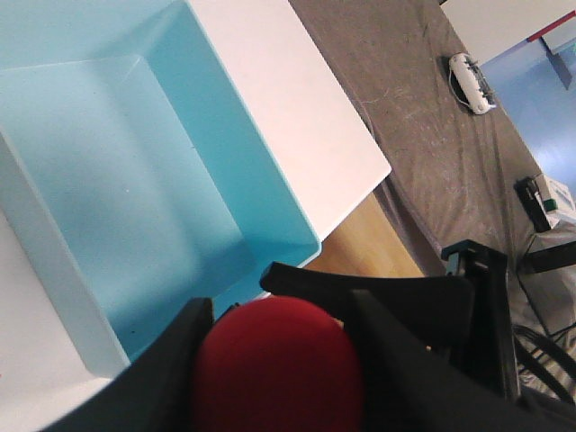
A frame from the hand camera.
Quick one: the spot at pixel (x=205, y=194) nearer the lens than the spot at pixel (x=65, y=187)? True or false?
false

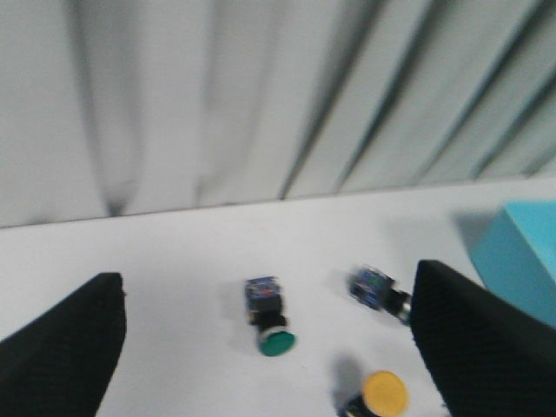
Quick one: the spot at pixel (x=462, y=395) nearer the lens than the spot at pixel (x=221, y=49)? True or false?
true

